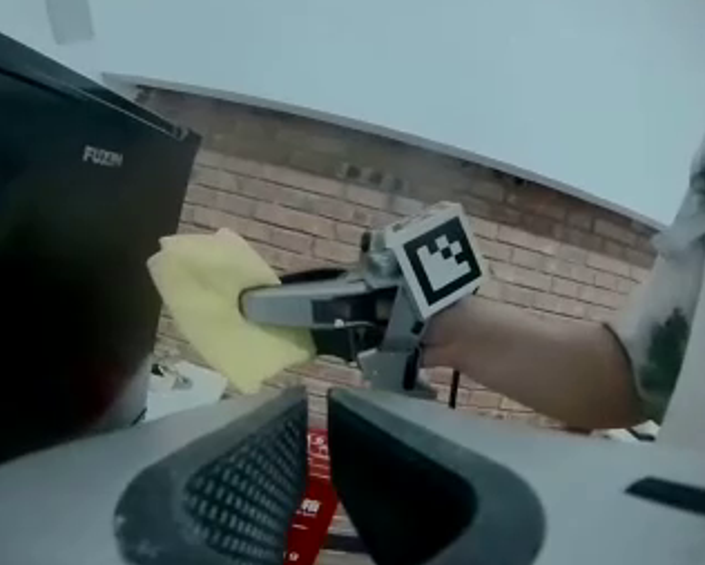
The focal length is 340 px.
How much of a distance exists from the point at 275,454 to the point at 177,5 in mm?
1059

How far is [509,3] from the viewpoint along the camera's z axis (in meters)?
0.744

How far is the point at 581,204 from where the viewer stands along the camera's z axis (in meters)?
1.003

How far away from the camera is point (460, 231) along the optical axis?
0.827ft

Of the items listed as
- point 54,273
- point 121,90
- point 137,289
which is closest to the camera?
point 54,273

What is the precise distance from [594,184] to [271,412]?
3.747 feet

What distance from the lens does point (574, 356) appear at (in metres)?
0.294

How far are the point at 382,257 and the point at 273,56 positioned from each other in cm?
73.2

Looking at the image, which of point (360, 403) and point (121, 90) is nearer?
point (360, 403)

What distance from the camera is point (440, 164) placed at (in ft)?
3.082

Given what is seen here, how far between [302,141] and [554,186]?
2.469 ft

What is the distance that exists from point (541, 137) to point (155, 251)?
0.982 m

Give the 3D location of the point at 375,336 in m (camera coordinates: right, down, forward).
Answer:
(0.019, 0.043, 0.276)

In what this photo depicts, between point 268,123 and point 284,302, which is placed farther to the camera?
point 268,123

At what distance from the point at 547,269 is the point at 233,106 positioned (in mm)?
1115

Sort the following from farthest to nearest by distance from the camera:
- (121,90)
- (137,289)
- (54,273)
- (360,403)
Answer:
(121,90) > (137,289) > (54,273) > (360,403)

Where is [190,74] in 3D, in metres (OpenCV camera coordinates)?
(-0.411, -0.518, 0.685)

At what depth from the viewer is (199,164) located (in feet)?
2.878

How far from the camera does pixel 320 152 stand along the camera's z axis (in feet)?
2.965

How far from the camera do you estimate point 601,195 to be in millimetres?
896

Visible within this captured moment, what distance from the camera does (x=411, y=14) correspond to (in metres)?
0.723

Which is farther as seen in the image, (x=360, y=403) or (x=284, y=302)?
(x=284, y=302)

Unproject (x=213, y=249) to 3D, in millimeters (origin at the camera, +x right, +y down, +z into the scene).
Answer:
(-108, -24, 246)
